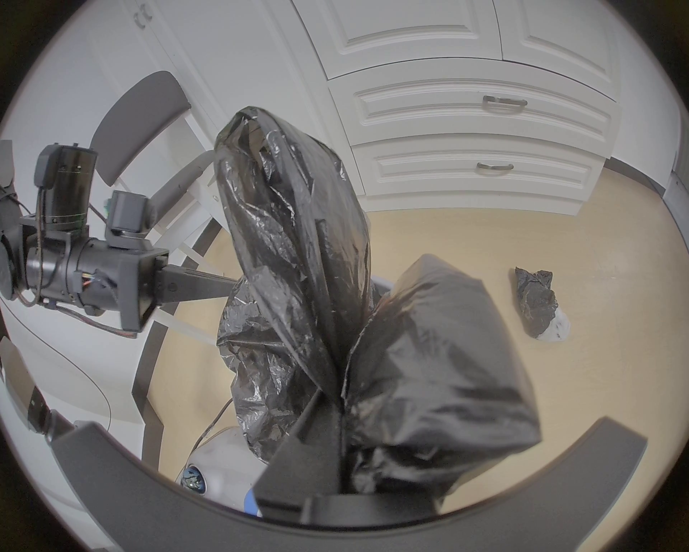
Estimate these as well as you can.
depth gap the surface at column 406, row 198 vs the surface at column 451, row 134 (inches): 9
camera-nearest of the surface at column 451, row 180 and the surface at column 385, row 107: surface at column 385, row 107
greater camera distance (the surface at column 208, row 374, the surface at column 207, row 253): surface at column 207, row 253
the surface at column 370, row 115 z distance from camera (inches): 14
